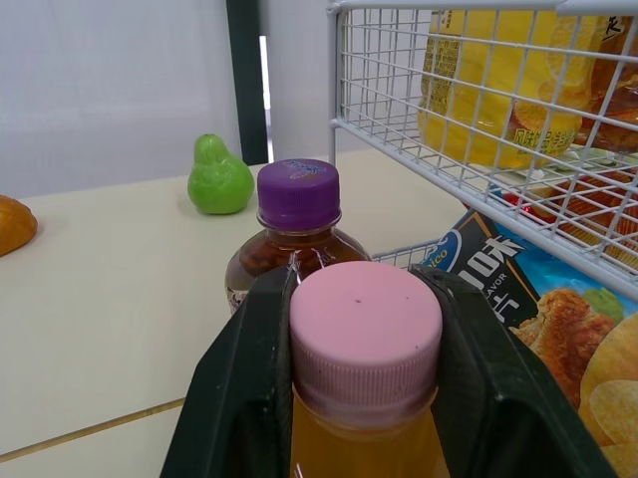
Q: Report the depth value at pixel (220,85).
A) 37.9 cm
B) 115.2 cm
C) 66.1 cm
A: C)
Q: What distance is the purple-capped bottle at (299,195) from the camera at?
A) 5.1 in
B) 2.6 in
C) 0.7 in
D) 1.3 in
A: A)
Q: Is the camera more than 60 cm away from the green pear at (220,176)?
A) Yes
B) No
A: B)
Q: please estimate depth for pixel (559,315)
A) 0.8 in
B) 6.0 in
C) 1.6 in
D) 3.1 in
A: B)
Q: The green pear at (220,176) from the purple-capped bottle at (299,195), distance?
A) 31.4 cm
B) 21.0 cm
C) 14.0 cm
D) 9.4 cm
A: A)
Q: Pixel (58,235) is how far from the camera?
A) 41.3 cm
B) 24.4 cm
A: A)
